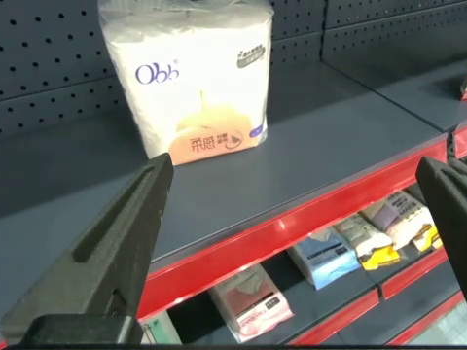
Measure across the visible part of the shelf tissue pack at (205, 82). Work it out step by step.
True size ≈ 15.7 cm
Edge pixels: (121, 82), (268, 82)
Size in pixels = 268 − 121 = 147 px
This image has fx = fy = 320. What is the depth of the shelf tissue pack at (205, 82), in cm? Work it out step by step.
Distance from the camera = focal length × true size ÷ size in pixels = 320 × 15.7 ÷ 147 = 34.2 cm
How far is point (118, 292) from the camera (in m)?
0.083
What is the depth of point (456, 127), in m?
0.451
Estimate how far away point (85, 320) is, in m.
0.064
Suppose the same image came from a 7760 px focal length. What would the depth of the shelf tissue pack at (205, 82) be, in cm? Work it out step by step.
Distance from the camera = focal length × true size ÷ size in pixels = 7760 × 15.7 ÷ 147 = 828.8 cm
